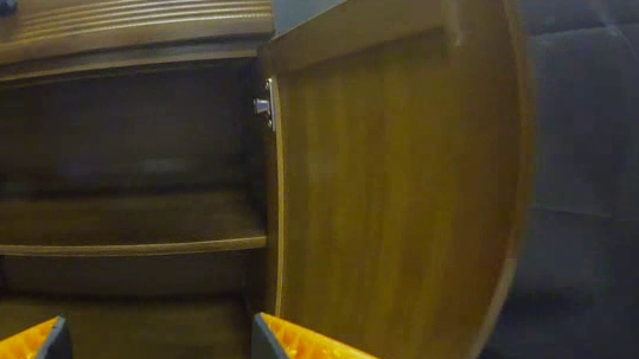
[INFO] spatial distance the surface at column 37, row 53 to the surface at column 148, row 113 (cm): 37.6
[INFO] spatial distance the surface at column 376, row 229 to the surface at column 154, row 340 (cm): 55.0
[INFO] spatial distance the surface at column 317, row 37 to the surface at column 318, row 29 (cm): 0.7
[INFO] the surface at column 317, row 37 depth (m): 0.257
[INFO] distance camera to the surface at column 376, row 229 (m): 0.228
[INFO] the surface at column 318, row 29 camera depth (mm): 251
